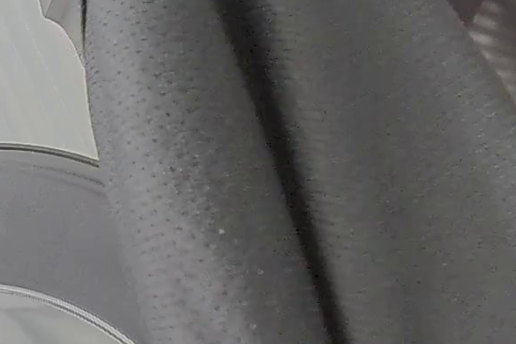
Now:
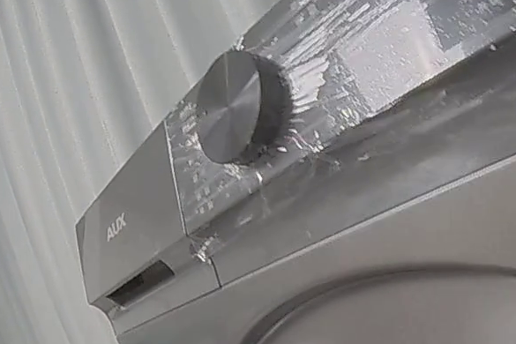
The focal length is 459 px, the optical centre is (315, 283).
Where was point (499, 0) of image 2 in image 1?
out of view
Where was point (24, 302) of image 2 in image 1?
hidden
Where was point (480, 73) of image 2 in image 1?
out of view
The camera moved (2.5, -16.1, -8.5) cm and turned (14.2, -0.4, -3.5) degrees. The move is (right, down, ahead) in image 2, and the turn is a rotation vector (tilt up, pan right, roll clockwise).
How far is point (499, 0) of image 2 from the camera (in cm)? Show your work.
Match in image 1: out of view, so can't triangulate
Estimated depth ≈ 13.7 cm
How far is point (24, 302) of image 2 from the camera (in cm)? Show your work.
Match in image 1: hidden, so can't triangulate
Estimated depth ≈ 210.5 cm
